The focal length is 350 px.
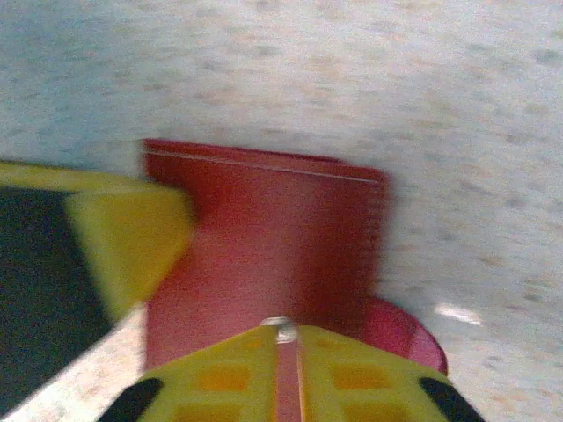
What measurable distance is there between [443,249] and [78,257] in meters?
0.094

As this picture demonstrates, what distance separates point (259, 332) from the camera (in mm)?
85

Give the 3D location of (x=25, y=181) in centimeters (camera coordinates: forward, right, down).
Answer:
(8.1, -6.1, -0.8)

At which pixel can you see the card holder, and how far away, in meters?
(265, 229), 0.101 meters

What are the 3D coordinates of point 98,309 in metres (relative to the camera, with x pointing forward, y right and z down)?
(0.083, -0.045, 0.023)

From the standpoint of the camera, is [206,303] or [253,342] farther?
[206,303]

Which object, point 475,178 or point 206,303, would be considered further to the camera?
point 206,303

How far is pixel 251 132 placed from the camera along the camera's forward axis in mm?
107

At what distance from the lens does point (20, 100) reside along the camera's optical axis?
136 mm

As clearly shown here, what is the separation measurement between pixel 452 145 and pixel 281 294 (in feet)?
0.208

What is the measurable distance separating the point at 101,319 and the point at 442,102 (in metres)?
0.101

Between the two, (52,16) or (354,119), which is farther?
(52,16)

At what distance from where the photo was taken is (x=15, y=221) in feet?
0.230

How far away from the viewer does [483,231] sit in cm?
9.2

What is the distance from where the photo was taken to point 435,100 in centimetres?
8.8

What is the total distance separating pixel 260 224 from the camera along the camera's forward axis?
10.1cm

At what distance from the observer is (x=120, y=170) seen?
0.129 m

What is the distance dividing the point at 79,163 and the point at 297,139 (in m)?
0.090
